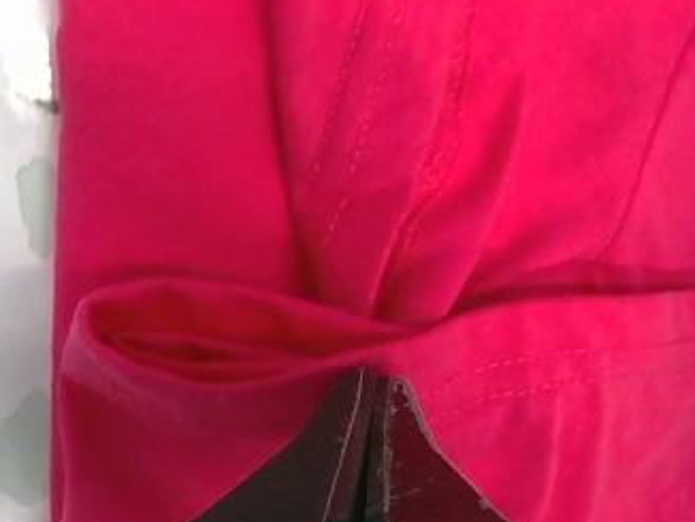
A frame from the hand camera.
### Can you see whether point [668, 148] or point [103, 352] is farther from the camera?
Point [668, 148]

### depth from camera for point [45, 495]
16.6 centimeters

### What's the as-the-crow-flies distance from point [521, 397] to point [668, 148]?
7.4 centimeters

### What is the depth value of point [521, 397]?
18.1 centimeters

